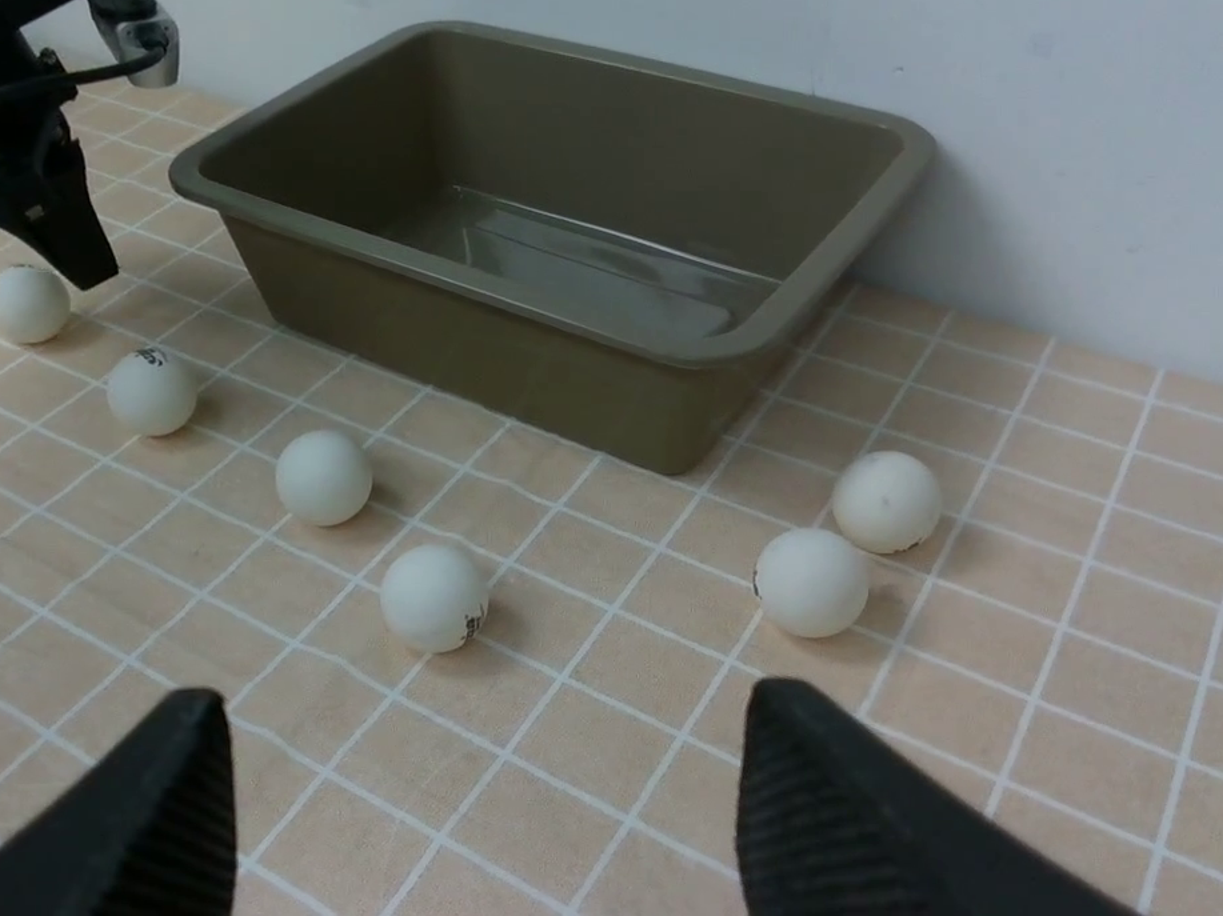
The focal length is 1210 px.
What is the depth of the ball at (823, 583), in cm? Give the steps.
Real size ≈ 4.0 cm
Edges: (752, 583), (868, 583)
Size in the image = 868 - 752 = 116 px
Distance from the camera = focal length · real size / size in the image = 1210 · 4.0 / 116 = 41.7 cm
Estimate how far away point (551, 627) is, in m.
0.459
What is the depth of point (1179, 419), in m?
0.532
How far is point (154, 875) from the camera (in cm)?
9.2
